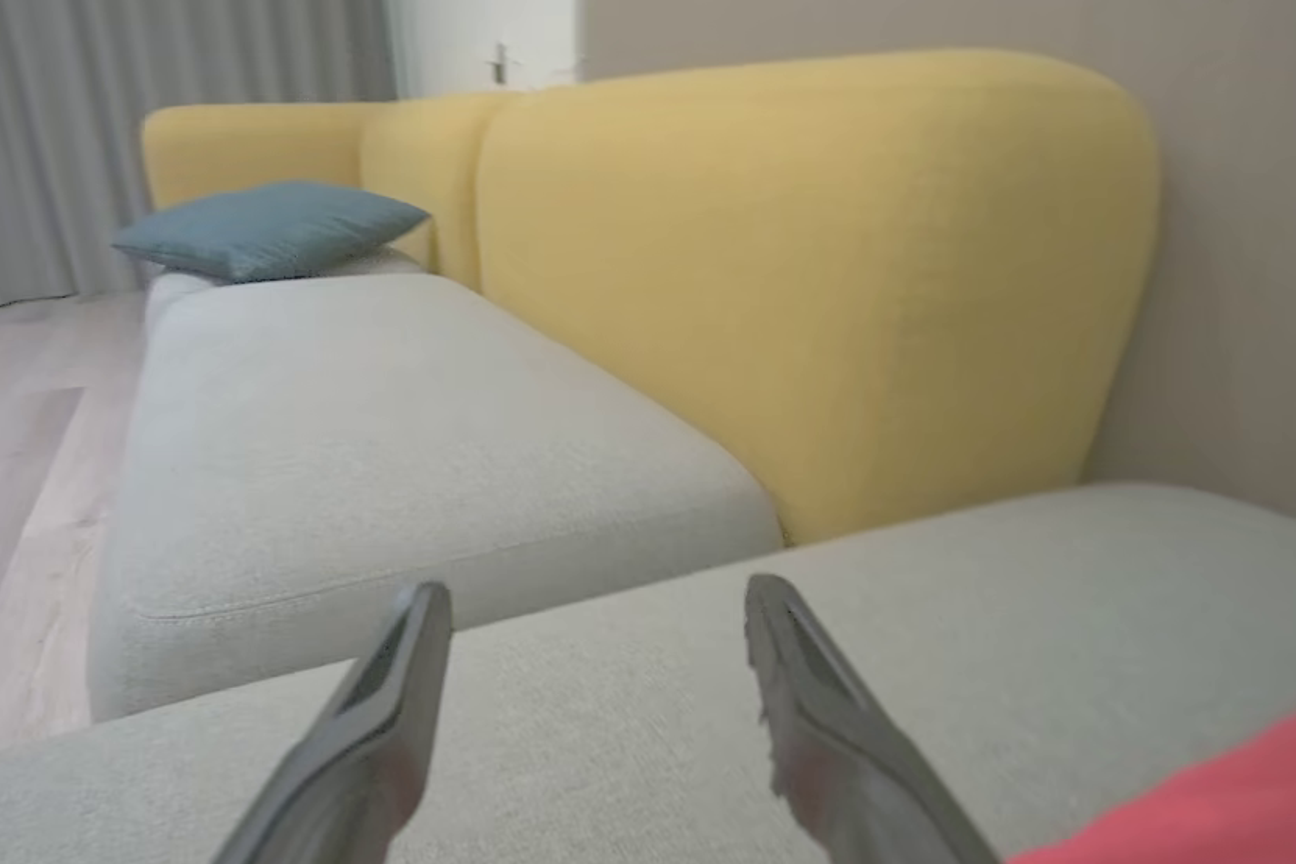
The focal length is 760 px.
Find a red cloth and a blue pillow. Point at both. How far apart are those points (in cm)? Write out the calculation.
Red cloth: at (1235, 863), depth: about 24.3 cm
Blue pillow: at (265, 228), depth: about 145.2 cm
Gap across the image: about 109.7 cm
Depth gap = 145.2 - 24.3 = 120.9 cm
Straight-line distance = sqrt(gap across the image^2 + depth gap^2) = sqrt(109.7^2 + 120.9^2) = 163.3 cm
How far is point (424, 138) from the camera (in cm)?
169.2
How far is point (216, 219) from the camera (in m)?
1.496
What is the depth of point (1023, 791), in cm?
30.1
